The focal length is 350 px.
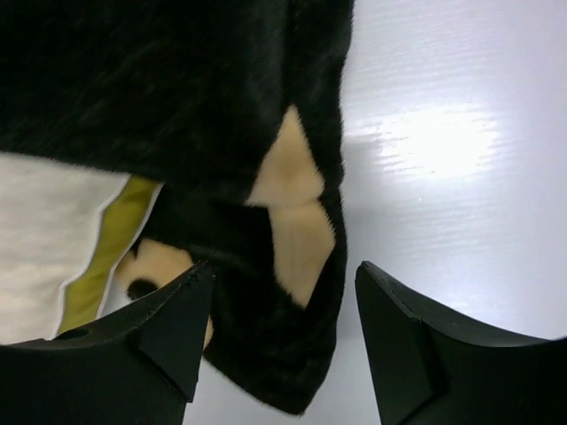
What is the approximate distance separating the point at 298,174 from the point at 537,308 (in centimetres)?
17.1

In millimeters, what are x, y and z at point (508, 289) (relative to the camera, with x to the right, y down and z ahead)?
(135, 46, 211)

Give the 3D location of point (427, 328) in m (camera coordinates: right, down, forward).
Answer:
(0.031, 0.025, 0.077)

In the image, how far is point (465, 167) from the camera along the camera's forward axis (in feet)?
0.675

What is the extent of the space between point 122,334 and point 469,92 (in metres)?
0.212

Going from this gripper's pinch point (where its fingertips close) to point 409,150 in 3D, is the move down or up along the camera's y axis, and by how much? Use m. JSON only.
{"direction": "up", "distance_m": 0.062}

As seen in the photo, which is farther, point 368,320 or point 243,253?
point 243,253

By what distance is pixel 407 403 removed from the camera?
8.6 cm

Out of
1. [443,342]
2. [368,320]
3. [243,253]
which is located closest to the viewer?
[443,342]

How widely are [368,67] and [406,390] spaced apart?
17.9 centimetres

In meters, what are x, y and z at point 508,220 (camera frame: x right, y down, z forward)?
(0.131, 0.004, 0.206)

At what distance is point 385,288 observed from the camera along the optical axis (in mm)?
108

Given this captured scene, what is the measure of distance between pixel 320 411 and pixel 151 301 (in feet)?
0.632

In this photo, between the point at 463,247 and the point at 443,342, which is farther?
the point at 463,247

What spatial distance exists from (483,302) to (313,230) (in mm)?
126

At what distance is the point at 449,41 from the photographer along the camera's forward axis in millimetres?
197

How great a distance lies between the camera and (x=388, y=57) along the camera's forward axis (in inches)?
8.04

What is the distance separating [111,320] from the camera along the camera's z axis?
0.084 meters

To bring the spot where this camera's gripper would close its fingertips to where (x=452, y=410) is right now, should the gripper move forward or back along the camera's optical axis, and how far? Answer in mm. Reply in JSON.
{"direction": "back", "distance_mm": 83}

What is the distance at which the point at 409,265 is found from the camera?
21.9 cm

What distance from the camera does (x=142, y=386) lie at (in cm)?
7.7

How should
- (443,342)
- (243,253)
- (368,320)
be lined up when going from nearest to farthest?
(443,342)
(368,320)
(243,253)

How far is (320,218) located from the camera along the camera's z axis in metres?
0.172

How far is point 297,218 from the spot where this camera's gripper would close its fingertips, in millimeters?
32

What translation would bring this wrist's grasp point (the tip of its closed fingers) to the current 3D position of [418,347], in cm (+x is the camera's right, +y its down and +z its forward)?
(3.2, 0.7, -7.0)

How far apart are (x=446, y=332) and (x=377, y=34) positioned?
186mm

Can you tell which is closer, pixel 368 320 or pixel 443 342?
pixel 443 342
